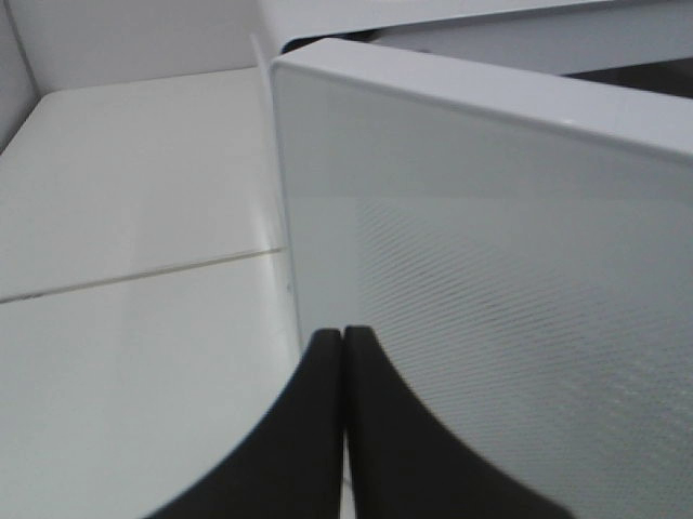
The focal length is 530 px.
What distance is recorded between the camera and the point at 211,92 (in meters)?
1.002

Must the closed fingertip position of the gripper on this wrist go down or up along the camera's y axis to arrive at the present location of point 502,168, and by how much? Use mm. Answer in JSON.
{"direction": "up", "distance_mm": 52}

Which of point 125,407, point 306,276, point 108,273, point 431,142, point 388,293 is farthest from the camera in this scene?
point 108,273

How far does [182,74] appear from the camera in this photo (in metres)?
1.047

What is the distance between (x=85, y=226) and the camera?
0.647 m

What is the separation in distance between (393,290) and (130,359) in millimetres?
318

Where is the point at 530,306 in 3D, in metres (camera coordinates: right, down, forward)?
(0.063, 0.024, 0.181)

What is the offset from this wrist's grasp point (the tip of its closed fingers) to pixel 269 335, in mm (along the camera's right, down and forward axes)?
(-66, 56, 347)

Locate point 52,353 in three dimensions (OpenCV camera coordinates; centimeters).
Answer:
(-25.6, 10.3, 47.3)

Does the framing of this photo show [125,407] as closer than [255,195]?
Yes

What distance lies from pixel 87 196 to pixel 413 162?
63.3 centimetres

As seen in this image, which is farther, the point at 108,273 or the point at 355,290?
the point at 108,273

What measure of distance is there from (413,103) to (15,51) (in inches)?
39.05

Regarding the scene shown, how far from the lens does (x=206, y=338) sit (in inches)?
18.59

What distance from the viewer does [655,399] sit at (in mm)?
164

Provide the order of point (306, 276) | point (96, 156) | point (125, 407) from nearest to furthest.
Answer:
point (306, 276)
point (125, 407)
point (96, 156)

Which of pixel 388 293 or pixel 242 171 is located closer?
pixel 388 293

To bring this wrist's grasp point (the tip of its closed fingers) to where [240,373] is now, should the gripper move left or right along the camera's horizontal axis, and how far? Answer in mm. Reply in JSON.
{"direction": "left", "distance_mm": 84}

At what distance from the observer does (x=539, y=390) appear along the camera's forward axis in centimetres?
19.6

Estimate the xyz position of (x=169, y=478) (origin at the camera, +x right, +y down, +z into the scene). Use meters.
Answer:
(-0.117, 0.163, 0.361)

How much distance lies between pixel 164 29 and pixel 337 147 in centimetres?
90.2

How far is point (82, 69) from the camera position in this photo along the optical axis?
0.996 m

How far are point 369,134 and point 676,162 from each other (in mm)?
98

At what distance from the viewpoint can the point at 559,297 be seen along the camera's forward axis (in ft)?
0.563

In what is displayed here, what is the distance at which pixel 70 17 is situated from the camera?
93.6cm

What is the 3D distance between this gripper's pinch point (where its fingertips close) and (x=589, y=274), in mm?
86

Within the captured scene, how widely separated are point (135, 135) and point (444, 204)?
0.780 meters
